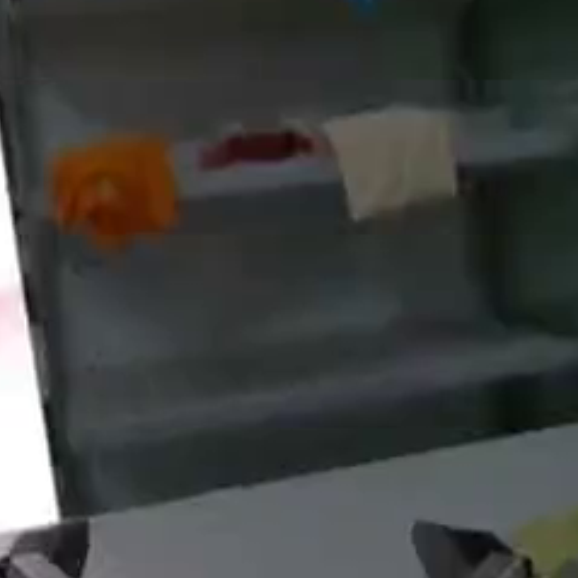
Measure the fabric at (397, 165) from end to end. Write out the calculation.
Physical span ≈ 16.0 cm
Opposite edges: (383, 109), (408, 207)
Span in pixels = sqrt((408 - 383)^2 + (207 - 109)^2) = 101 px
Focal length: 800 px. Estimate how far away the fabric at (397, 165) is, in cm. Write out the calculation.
Depth = focal length * physical span / span in pixels = 800 * 16.0 / 101 = 126.7 cm
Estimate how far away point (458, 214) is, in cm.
167.1
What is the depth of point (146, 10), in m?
1.410
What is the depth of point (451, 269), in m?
1.687
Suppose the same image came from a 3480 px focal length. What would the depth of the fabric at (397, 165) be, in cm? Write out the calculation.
Depth = focal length * physical span / span in pixels = 3480 * 16.0 / 101 = 551.3 cm
